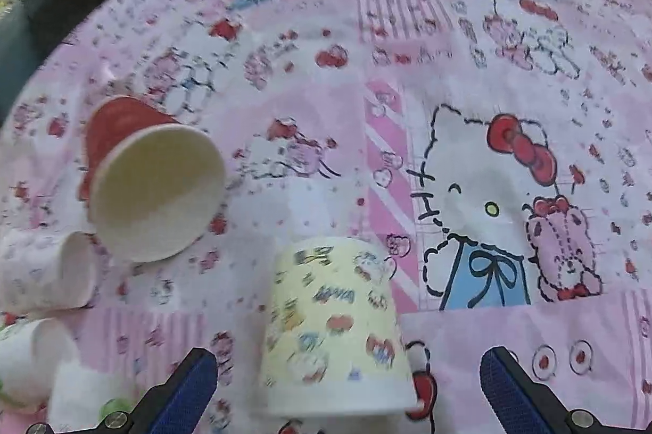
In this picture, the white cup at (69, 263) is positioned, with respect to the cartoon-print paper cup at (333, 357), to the left.
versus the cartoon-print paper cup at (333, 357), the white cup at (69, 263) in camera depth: farther
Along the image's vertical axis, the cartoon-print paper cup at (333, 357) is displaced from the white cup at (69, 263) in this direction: down.
